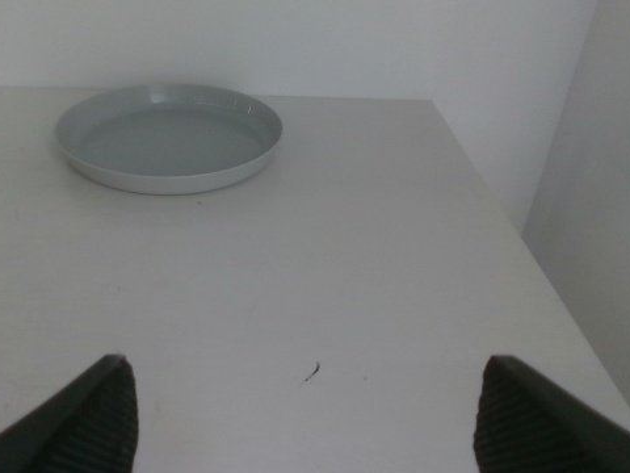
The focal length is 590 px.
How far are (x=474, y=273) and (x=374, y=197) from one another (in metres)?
0.11

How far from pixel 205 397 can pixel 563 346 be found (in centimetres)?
20.0

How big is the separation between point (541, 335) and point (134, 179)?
0.29 m

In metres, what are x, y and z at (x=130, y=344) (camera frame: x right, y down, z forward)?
(-0.099, 0.058, 0.315)

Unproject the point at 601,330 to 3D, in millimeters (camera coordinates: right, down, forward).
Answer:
(274, 90, 589)

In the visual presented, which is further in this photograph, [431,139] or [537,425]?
[431,139]

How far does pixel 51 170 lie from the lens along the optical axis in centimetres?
46.0

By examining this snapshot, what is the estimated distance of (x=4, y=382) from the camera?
0.941 feet

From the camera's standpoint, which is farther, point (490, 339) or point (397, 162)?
point (397, 162)

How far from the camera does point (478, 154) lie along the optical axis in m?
0.69

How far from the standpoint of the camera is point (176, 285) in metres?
0.36

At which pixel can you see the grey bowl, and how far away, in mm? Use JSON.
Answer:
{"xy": [171, 135], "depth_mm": 523}

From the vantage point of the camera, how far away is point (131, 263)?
37.3 cm

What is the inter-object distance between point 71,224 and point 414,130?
325mm

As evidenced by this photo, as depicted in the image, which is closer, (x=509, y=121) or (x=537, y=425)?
(x=537, y=425)

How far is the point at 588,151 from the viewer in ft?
2.02

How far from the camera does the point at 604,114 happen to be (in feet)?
1.94

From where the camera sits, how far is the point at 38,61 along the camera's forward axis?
22.88 inches
